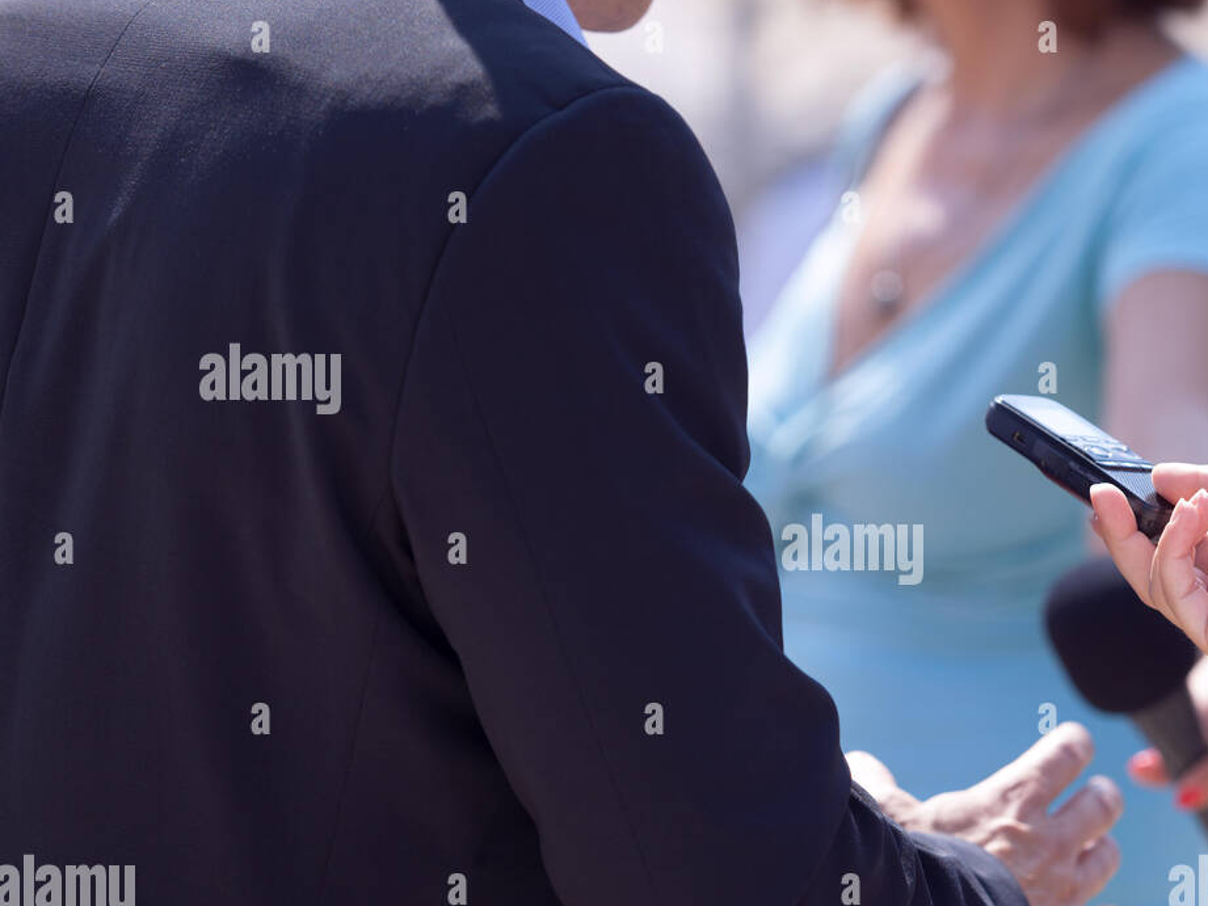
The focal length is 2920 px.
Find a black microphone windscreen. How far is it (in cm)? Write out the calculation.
Location: (1114, 640)
Endpoints: (1059, 578), (1165, 696)
Span in pixels = sqrt((1165 - 1059)**2 + (696 - 578)**2) = 159 px
Physical span ~ 7.7 cm
Depth = focal length * physical span / span in pixels = 2920 * 7.7 / 159 = 141.4 cm
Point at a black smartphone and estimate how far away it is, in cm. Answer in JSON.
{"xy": [1085, 455], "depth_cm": 125.3}
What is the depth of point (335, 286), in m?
1.102
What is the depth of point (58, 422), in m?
1.156
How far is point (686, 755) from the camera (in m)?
1.120
